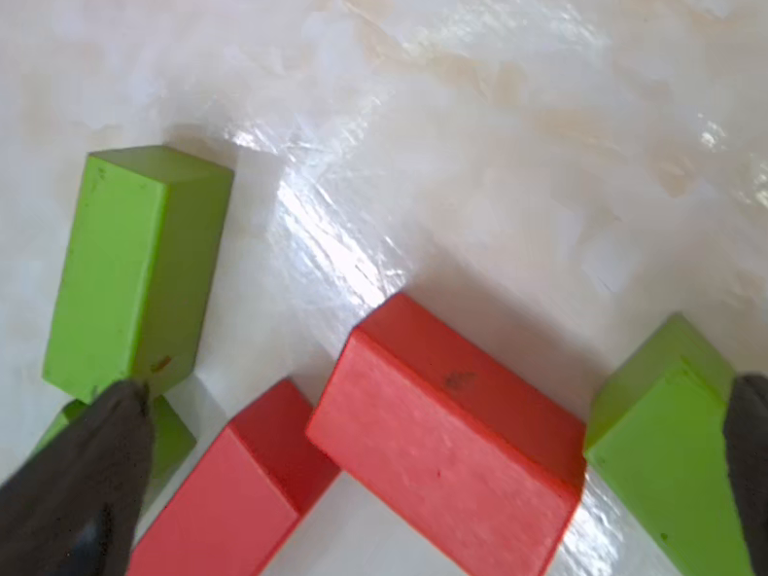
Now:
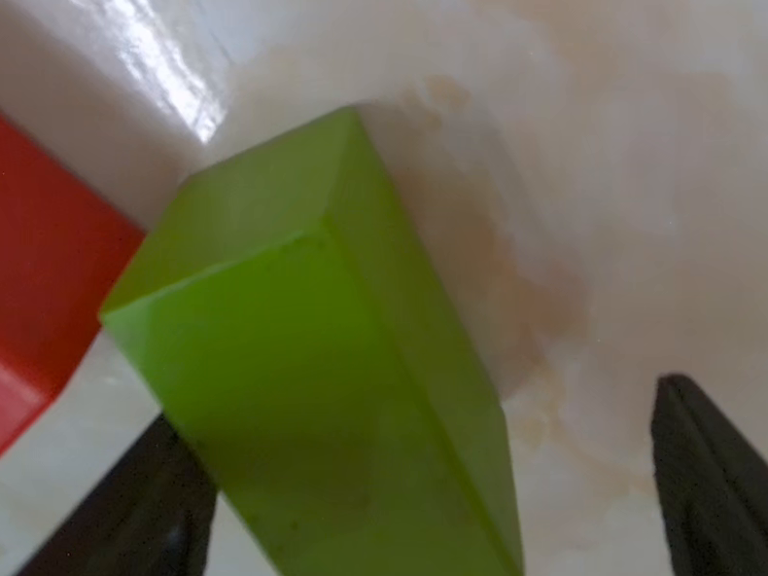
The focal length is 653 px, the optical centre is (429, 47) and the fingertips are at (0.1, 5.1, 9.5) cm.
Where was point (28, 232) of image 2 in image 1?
[530, 418]
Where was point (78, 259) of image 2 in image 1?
[557, 431]
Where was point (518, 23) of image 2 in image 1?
out of view
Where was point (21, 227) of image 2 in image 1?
[526, 415]
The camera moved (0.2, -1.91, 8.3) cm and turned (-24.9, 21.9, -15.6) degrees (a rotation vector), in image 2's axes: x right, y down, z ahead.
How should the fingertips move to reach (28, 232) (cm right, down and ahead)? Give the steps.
Match in image 1: (530, 418)
Lens distortion: small
Corrected for the turn = (530, 418) rotated by (24.9, -21.9, 15.6) degrees = (221, 87)
Disparity in x = 221 - 28 = 193 px
Pixels from centre = 221 - 429 = -208 px
Depth = (focal length * move right - pixels from centre * move ahead) / disparity = (653 * 0.2 - (-208) * 8.3) / 193 = (130.6 - (-1726.4)) / 193 = 1857 / 193 = 9.6 cm
Right of the camera: about -5.9 cm
Down from the camera: about 2.5 cm
Offset = (right, down, depth) - fingertips = (-5.9, 2.5, 9.6) - (0.1, 5.1, 9.5) = (-6.0, -2.6, 0.1) cm
Between the fingers? no
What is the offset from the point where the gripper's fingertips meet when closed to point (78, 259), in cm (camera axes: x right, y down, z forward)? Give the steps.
Match in image 1: (557, 431)
Lens distortion: small, but non-square pixels can throw off triangulation
Depth by eye: about 9.3 cm
Right of the camera: about -5.0 cm
Down from the camera: about 2.8 cm
Offset = (right, down, depth) - fingertips = (-5.0, 2.8, 9.3) - (0.1, 5.1, 9.5) = (-5.1, -2.3, -0.2) cm
Between the fingers? no
